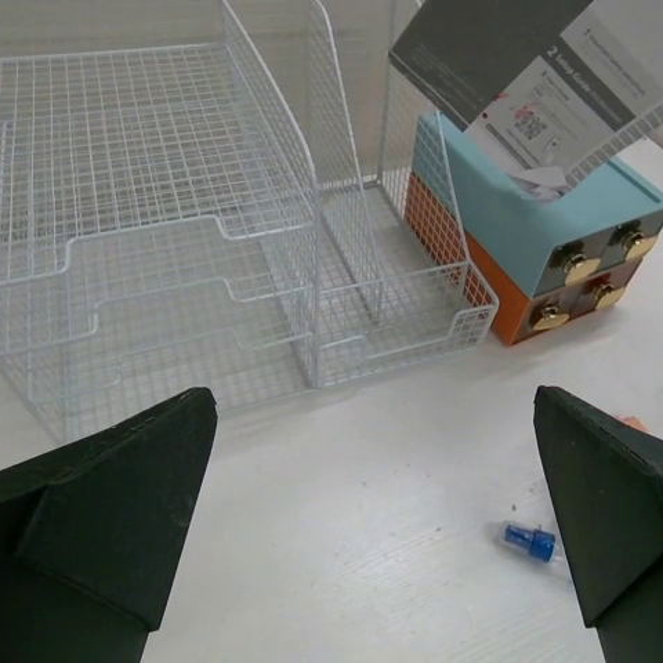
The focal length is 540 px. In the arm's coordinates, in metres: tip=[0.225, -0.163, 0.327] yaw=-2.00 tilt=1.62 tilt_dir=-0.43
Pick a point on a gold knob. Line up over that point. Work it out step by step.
Gold knob: at (546, 318)
Where the gripper would land: (341, 655)
Gap right in the image ≈ 0.192 m
Gap up in the image ≈ 0.300 m
Image right, in the arm's axes = (cos(yaw), sin(yaw)) = (cos(-2.00), sin(-2.00)) = (-0.416, -0.909)
Image up, in the arm's axes = (-sin(yaw), cos(yaw)) = (0.909, -0.416)
Move = gap right × image right + gap up × image up = 0.192 × (-0.416, -0.909) + 0.300 × (0.909, -0.416) = (0.193, -0.299) m
New position = tip + move = (0.225, -0.163) + (0.193, -0.299) = (0.418, -0.462) m
Distance to move = √(0.193² + (-0.299)²) = 0.356 m
Lined up before the move (within 0.02 m)? 0.356 ≥ 0.02, so no
